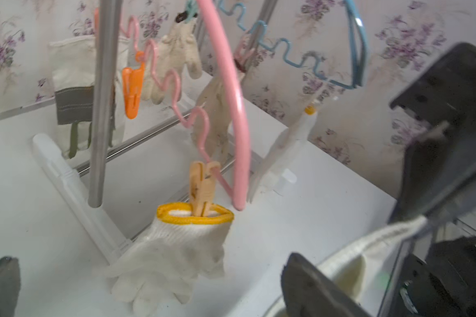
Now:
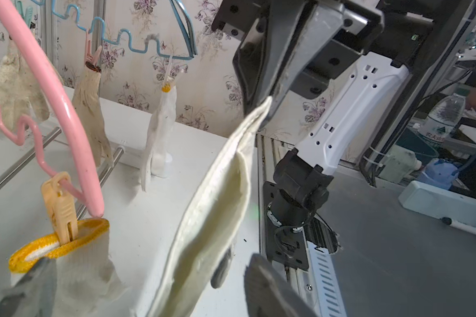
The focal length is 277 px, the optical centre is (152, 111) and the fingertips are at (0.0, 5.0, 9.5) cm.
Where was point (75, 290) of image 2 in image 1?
[189, 254]
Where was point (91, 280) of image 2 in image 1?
[204, 254]
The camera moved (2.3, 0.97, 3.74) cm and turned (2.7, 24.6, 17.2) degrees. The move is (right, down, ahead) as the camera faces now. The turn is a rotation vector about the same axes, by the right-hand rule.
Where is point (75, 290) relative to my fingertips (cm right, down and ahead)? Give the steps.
In image 1: (189, 254)
Lens distortion: small, but non-square pixels can throw off triangulation
Estimated depth ≈ 22.8 cm
Right of the camera ≈ -6.4 cm
Down from the camera ≈ 13.8 cm
Offset = (right, down, depth) − fingertips = (-6.4, 13.8, 22.8) − (0.0, 5.0, 9.5) = (-6.4, 8.8, 13.3) cm
Between the fingers? no
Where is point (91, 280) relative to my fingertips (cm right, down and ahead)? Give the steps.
In image 1: (204, 254)
Lens distortion: small, but non-square pixels can throw off triangulation
Estimated depth ≈ 23.4 cm
Right of the camera ≈ -5.1 cm
Down from the camera ≈ 13.4 cm
Offset = (right, down, depth) − fingertips = (-5.1, 13.4, 23.4) − (0.0, 5.0, 9.5) = (-5.1, 8.4, 13.9) cm
Between the fingers? no
